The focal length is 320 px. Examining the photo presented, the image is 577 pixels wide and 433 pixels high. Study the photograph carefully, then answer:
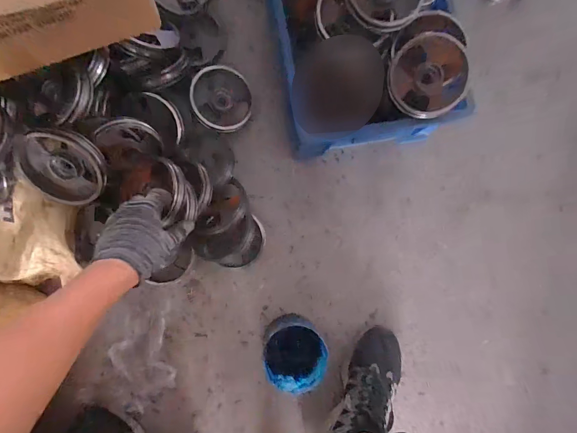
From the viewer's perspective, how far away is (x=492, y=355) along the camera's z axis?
640mm

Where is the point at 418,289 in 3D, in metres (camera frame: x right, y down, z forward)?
(0.268, 0.152, 0.666)

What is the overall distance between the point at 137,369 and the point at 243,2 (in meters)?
0.74

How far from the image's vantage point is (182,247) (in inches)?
23.78

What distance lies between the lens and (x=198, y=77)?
0.59 meters

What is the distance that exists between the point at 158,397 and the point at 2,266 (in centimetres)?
35.0

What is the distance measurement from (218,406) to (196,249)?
0.31 meters

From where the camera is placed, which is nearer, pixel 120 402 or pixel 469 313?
pixel 120 402

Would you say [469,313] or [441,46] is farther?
[469,313]

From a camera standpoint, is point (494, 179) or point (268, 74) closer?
point (268, 74)

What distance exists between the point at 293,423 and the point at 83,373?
0.40m

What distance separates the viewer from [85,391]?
1.895 ft

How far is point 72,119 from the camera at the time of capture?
1.509 ft

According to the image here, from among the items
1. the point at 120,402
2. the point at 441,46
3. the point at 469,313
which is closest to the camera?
the point at 441,46

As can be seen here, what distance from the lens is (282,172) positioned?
24.87 inches

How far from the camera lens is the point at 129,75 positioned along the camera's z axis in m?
0.52

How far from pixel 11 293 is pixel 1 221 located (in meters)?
0.13

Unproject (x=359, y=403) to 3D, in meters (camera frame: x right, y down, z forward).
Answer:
(0.124, 0.325, 0.555)

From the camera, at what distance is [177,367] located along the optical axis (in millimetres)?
606

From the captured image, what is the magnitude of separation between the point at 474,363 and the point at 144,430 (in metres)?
0.66

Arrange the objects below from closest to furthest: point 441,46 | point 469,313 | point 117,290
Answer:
point 117,290 < point 441,46 < point 469,313

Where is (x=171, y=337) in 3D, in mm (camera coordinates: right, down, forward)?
(-225, 233, 611)

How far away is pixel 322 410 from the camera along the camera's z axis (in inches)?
24.23
